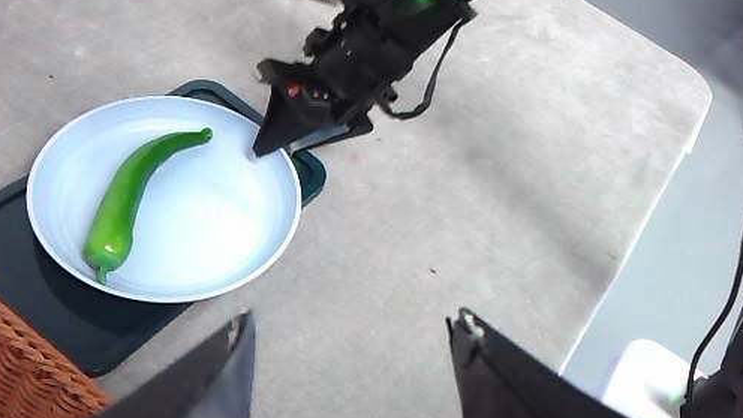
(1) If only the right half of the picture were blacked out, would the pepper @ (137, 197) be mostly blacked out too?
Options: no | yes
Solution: no
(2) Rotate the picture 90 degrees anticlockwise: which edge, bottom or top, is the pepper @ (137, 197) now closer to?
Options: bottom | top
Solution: bottom
